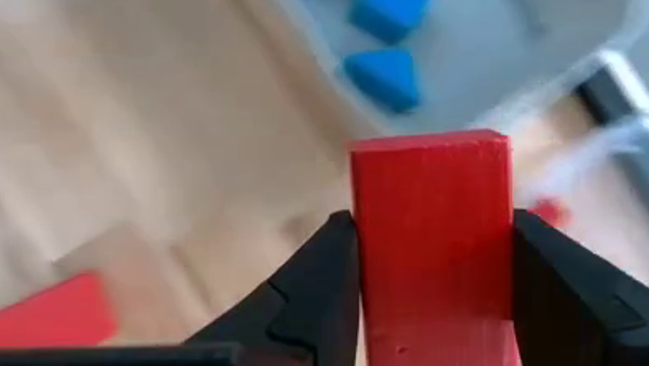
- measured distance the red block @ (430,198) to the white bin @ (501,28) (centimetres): 24.0
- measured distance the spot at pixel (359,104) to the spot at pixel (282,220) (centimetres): 7.0
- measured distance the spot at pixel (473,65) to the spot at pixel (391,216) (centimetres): 22.4
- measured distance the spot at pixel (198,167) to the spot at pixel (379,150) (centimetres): 19.0
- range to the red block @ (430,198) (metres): 0.093
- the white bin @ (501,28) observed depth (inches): 11.7
